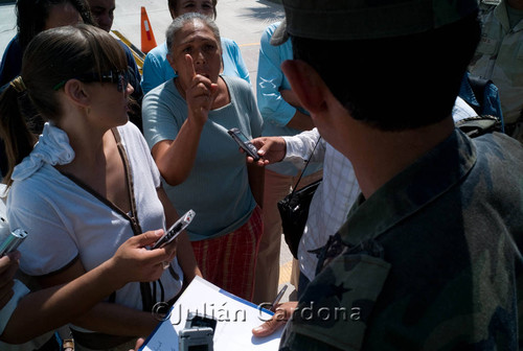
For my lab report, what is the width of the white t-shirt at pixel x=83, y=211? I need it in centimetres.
46.9 centimetres
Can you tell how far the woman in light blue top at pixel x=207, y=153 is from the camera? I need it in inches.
89.2 inches
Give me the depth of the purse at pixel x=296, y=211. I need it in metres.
1.993 metres
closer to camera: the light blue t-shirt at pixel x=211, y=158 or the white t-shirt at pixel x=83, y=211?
The white t-shirt
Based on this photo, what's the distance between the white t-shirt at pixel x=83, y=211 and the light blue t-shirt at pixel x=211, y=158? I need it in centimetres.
58.4 centimetres
